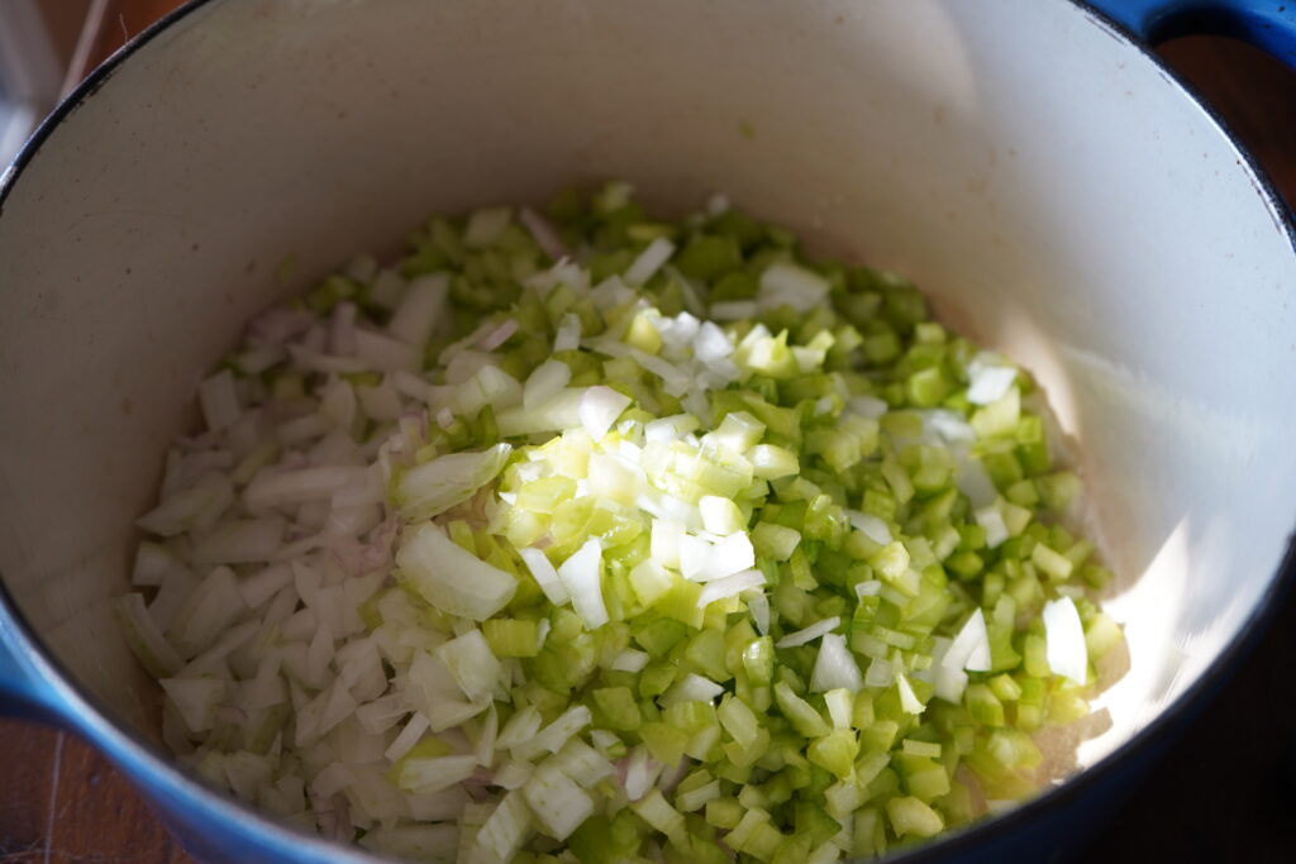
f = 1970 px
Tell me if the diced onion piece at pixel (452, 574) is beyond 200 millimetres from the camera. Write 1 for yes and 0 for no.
1
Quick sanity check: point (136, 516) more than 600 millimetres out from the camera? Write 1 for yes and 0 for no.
0
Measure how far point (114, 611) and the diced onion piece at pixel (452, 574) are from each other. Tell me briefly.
Point (114, 611) and the diced onion piece at pixel (452, 574) are 68 millimetres apart.
